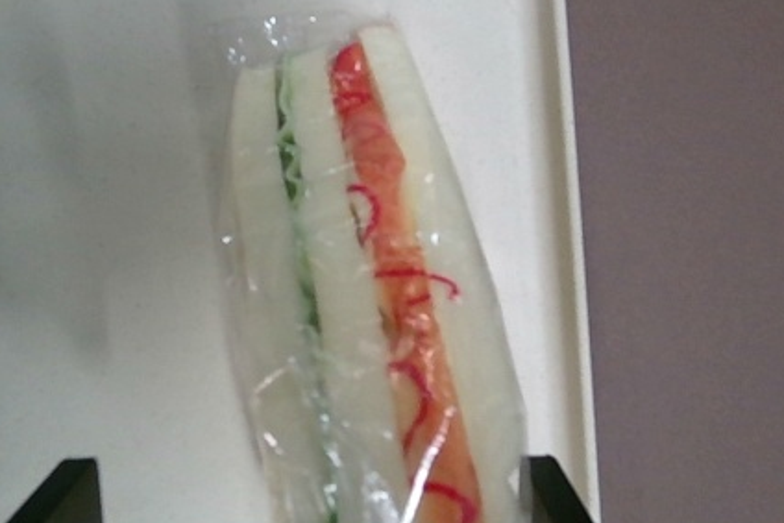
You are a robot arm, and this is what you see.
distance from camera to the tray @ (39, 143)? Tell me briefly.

About 20.0 centimetres from the camera.

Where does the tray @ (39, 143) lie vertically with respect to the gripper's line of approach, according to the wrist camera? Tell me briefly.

Estimate: 6.8 centimetres up.

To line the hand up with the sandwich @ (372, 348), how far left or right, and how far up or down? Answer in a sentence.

Slide 1.2 centimetres to the right and 3.1 centimetres up.

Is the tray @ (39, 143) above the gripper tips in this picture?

Yes.

